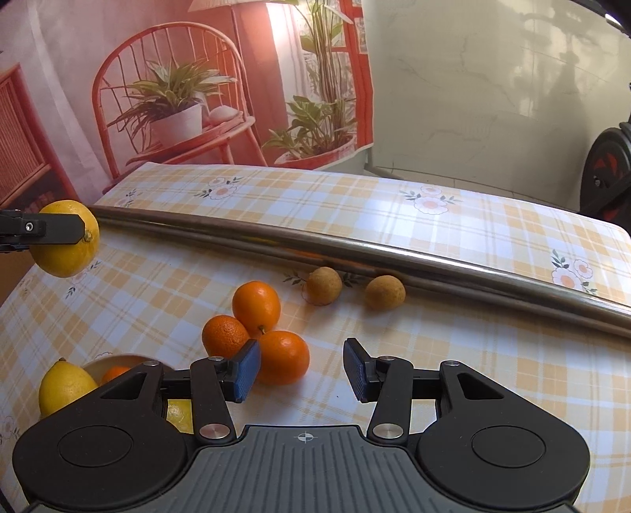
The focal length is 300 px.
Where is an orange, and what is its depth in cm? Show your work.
Position in the image: (283, 349)
Opposite edges: (282, 384), (285, 331)
Size in the image = √((285 − 282)² + (384 − 331)²) = 53 px
Real size ≈ 3.3 cm
Distance from the camera = focal length × real size ÷ size in the image = 300 × 3.3 ÷ 53 = 18.7 cm
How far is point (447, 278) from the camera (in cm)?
19.8
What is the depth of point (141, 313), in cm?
25.1
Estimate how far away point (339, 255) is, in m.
0.231
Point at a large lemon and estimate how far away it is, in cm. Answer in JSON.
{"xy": [62, 261], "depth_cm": 12.5}
